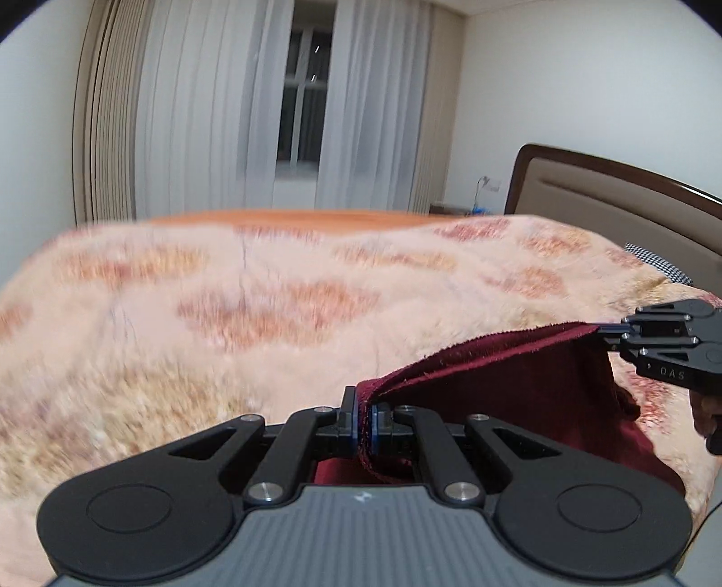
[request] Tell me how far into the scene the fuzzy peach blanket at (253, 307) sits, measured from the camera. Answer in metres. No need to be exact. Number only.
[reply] 0.5
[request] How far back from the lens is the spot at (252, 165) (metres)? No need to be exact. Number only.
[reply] 2.3
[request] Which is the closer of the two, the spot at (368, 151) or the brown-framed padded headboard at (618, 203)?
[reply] brown-framed padded headboard at (618, 203)
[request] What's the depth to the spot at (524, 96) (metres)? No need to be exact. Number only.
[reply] 1.9
